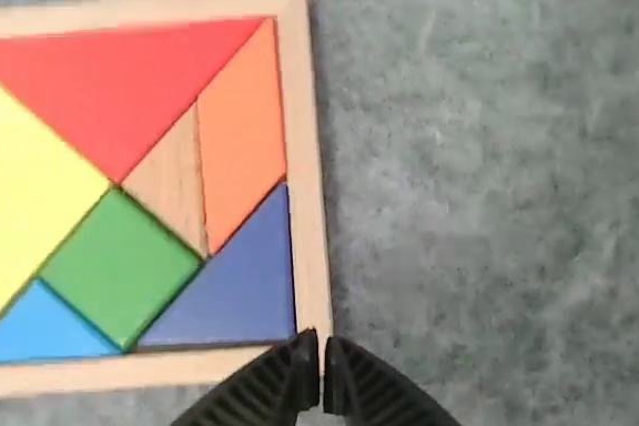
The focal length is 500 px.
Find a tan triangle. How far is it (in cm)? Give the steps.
Location: (176, 179)
Edge pixels: (123, 184), (201, 179)
Size in the image = sqrt((201 - 123)^2 + (184 - 179)^2) = 78 px
True size ≈ 2.6 cm
Distance = focal length * true size / size in the image = 500 * 2.6 / 78 = 16.7 cm
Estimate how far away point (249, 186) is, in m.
0.154
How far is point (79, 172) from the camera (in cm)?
16.1
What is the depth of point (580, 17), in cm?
15.5
